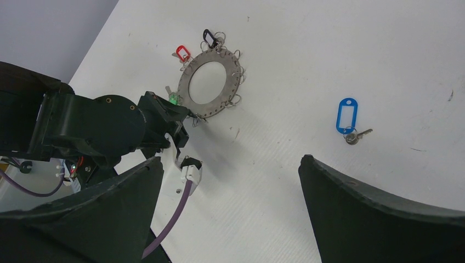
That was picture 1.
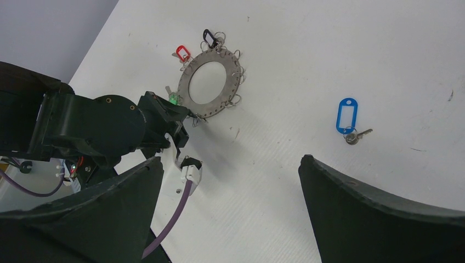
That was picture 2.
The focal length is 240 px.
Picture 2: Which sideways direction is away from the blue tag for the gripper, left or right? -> left
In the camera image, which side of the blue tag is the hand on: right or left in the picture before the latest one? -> left
